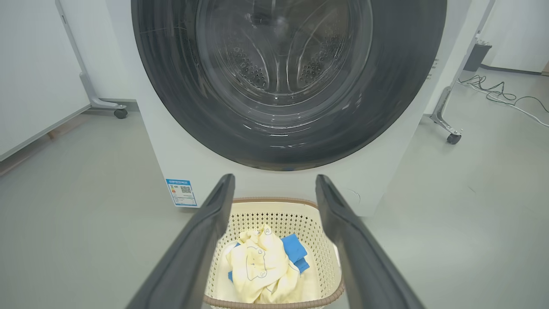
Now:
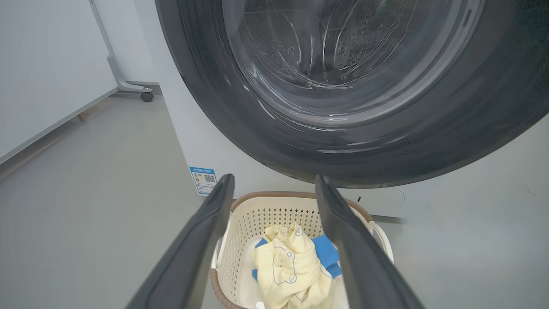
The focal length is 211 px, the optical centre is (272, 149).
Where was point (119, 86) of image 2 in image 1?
[92, 104]
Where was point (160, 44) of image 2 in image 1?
[139, 68]
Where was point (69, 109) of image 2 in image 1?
[39, 127]
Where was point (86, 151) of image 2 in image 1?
[57, 169]
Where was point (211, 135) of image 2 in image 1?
[187, 148]
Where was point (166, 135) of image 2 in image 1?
[141, 151]
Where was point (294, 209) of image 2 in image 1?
[265, 213]
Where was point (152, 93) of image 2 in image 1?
[125, 110]
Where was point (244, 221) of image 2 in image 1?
hidden
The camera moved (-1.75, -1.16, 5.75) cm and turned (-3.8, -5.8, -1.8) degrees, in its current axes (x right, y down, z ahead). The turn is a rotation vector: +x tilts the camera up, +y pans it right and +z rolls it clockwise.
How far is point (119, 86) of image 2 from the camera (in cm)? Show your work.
Match in image 1: (92, 104)
Lens distortion: small
With the camera's turn undone = (92, 104) rotated by (3.8, 5.8, 1.8) degrees = (125, 88)
Parallax in x = 125 - 119 = 6 px, too small to triangulate
Estimated depth ≈ 110.8 cm
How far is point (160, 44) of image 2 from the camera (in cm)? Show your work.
Match in image 1: (139, 68)
Lens distortion: small
With the camera's turn undone = (139, 68) rotated by (3.8, 5.8, 1.8) degrees = (167, 53)
Parallax in y = 53 - 44 = 9 px, too small to triangulate
Estimated depth ≈ 33.8 cm
